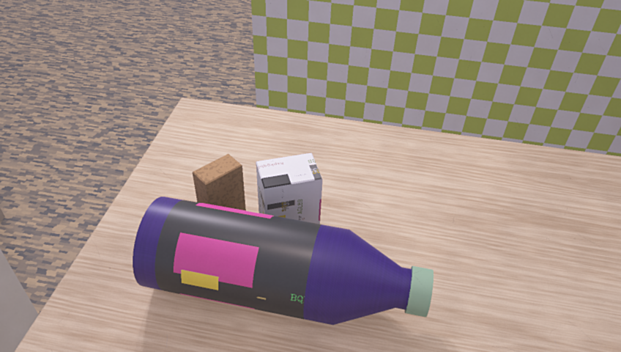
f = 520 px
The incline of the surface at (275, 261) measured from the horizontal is 34 deg.
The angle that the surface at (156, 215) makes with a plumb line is 84 deg.
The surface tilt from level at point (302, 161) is 0 deg.
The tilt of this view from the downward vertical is 47 deg.
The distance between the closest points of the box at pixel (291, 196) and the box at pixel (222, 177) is 1 cm.
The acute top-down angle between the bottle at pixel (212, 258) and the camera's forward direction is 79 deg.
